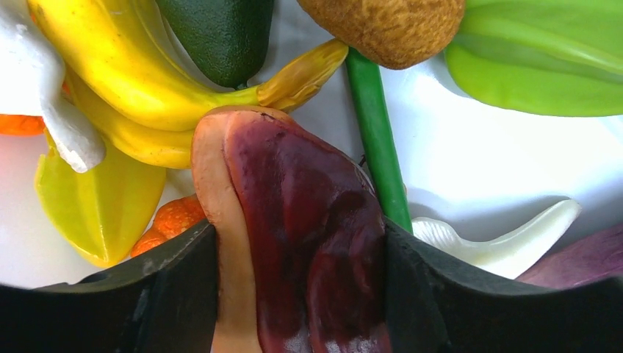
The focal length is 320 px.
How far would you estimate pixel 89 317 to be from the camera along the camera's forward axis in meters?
0.05

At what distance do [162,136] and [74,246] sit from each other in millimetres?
66

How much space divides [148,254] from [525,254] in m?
0.16

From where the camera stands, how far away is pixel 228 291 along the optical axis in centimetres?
11.5

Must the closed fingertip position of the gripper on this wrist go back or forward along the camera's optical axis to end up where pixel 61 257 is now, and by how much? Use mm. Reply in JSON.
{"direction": "forward", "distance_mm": 20}

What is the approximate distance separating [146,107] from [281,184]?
0.07 meters

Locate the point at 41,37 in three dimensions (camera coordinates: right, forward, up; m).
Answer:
(-0.087, 0.103, 0.046)

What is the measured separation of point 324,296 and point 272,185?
4.2cm

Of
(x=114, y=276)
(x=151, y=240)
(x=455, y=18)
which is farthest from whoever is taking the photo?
(x=151, y=240)

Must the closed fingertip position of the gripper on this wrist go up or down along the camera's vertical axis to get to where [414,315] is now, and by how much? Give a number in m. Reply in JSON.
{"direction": "down", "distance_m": 0.018}

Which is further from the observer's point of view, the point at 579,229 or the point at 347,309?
the point at 579,229

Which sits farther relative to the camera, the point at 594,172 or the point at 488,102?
the point at 594,172

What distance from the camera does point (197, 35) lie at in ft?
0.42

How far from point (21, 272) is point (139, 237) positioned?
0.06m

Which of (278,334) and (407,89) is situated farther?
(407,89)

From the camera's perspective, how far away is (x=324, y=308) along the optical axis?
0.11 metres

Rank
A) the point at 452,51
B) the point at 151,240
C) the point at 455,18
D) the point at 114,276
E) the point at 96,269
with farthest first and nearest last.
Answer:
1. the point at 96,269
2. the point at 151,240
3. the point at 452,51
4. the point at 455,18
5. the point at 114,276

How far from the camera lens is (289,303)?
0.11 metres

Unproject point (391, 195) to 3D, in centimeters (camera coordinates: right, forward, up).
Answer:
(4.3, 15.9, -0.8)

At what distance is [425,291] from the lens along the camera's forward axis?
3.08 inches

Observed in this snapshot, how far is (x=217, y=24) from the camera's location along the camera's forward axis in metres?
0.13

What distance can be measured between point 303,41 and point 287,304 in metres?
0.12

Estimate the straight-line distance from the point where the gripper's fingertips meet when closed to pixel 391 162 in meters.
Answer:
0.05

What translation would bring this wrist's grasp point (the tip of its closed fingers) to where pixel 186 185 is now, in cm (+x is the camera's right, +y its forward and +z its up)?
(-6.7, 3.5, 1.5)

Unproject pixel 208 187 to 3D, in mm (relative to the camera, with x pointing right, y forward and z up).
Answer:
(-34, 112, -3)

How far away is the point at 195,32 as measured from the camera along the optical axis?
12.9cm

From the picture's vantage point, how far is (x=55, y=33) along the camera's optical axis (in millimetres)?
112
